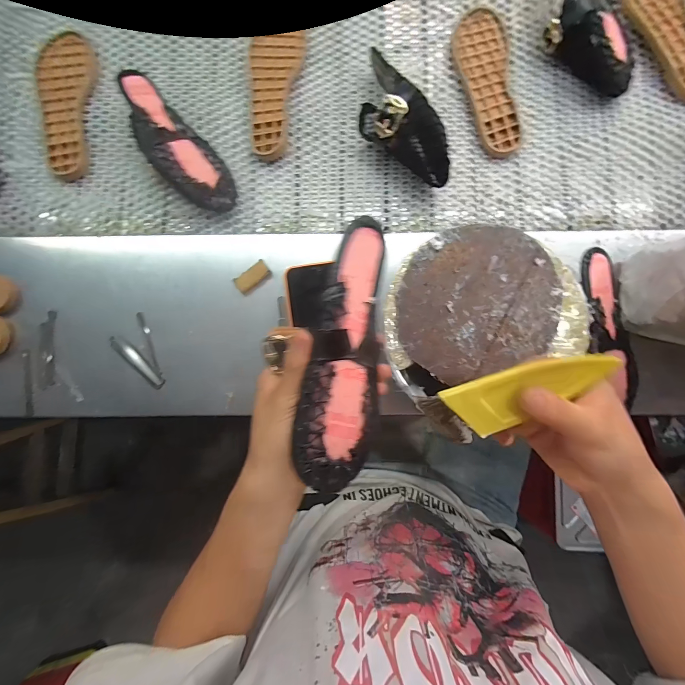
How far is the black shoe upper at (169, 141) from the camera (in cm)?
44.7
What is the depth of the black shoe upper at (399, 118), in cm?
44.0
